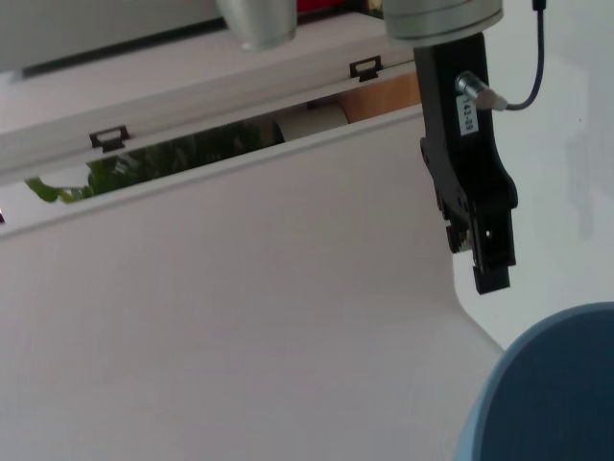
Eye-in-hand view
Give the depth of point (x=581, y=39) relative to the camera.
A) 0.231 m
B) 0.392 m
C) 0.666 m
B)
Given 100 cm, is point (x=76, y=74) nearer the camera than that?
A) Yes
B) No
B)
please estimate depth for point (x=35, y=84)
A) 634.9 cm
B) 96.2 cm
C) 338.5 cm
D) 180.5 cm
D)
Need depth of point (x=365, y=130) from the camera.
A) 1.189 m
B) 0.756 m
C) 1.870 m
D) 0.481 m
A)
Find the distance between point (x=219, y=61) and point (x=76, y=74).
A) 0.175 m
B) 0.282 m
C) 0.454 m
C)
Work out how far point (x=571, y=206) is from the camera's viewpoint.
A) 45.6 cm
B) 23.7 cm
A)
